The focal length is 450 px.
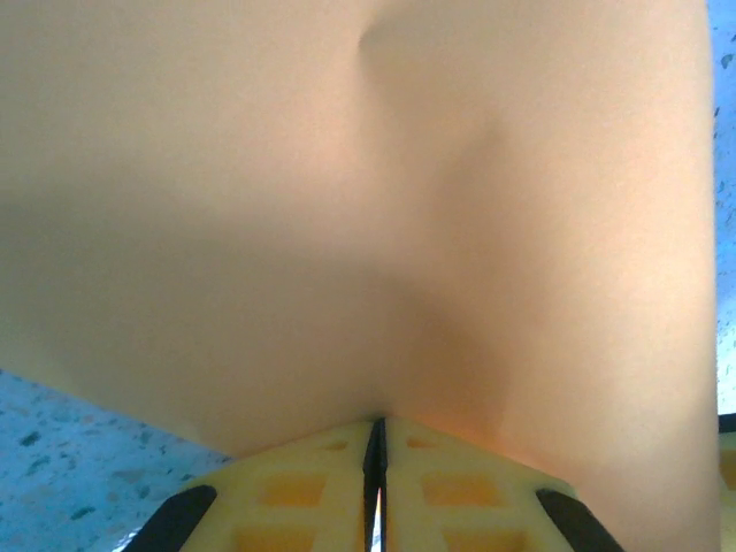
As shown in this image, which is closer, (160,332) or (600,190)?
(160,332)

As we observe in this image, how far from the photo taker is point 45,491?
0.208ft

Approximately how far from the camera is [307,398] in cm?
7.7

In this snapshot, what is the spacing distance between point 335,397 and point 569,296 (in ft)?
0.172

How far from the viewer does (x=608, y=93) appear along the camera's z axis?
7.9 centimetres

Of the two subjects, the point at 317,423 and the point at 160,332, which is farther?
the point at 317,423

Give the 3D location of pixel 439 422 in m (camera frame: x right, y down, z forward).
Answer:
(0.015, 0.031, 0.093)

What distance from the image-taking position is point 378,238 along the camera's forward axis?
7.2cm

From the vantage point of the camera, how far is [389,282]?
0.076m

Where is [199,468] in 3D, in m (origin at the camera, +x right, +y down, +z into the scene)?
(-0.028, 0.032, 0.074)

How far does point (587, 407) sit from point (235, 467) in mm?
77

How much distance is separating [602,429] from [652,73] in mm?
76

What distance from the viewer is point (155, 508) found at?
7.3 cm

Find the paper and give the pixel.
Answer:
(345, 207)

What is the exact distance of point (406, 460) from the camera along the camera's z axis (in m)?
0.071

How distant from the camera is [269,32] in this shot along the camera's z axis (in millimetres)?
53
